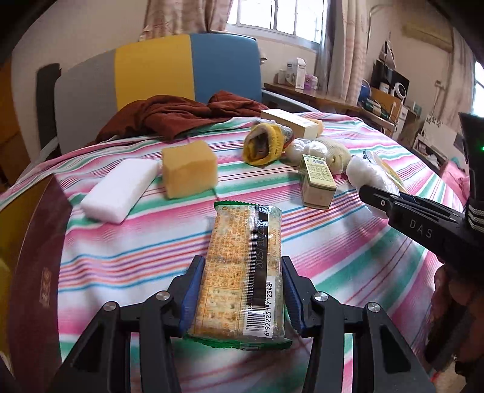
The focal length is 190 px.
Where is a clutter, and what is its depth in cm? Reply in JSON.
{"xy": [189, 169], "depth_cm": 17.1}
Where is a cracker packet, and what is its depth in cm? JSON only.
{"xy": [239, 313], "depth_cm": 8.4}
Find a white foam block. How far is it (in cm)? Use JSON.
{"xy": [115, 195], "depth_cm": 14.9}
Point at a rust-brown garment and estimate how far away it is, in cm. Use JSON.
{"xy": [167, 116], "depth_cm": 27.8}
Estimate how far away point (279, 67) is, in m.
1.074
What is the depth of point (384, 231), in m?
0.165
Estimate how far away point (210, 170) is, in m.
0.183
